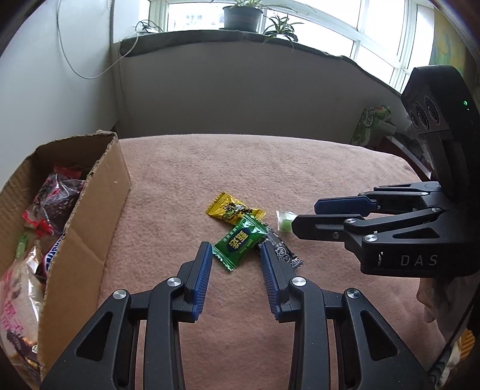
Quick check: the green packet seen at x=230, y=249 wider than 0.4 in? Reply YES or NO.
YES
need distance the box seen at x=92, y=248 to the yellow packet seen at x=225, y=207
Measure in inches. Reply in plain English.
Straight line: 5 in.
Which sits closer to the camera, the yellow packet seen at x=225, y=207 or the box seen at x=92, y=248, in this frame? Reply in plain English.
The box, by the look of it.
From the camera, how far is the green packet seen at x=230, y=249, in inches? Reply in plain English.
It's roughly 6 in from the lens.
